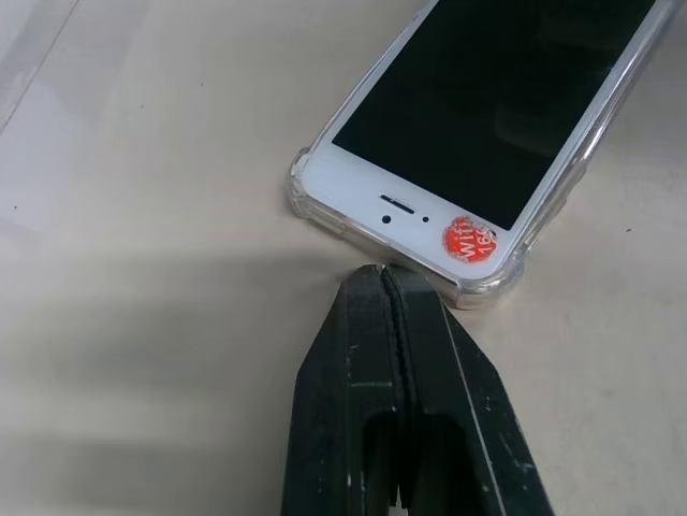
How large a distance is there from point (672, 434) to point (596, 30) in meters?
0.10

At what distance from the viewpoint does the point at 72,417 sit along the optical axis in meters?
0.10

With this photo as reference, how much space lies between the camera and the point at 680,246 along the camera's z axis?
0.09 meters

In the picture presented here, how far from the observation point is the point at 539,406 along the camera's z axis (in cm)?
8.7

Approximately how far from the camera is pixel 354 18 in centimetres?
13.2

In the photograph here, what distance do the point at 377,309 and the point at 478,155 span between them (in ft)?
0.17

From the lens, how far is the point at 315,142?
11.2cm

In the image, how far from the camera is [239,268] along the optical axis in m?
0.11

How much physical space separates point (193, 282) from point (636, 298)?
10.4cm

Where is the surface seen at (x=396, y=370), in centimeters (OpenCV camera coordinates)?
(0.8, 1.6, 6.1)

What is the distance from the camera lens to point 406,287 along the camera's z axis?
0.267ft

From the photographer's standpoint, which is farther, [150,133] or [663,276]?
[150,133]

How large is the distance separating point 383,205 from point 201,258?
49 millimetres

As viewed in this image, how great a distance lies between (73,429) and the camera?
98 millimetres

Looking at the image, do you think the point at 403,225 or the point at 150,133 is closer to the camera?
the point at 403,225

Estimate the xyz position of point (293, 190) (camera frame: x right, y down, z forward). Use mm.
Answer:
(-13, -18, 109)

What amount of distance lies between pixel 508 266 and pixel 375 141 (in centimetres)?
4.6

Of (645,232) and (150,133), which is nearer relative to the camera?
(645,232)

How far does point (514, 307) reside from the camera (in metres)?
0.10

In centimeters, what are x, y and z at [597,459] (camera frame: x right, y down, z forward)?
(5.0, 3.9, 8.2)
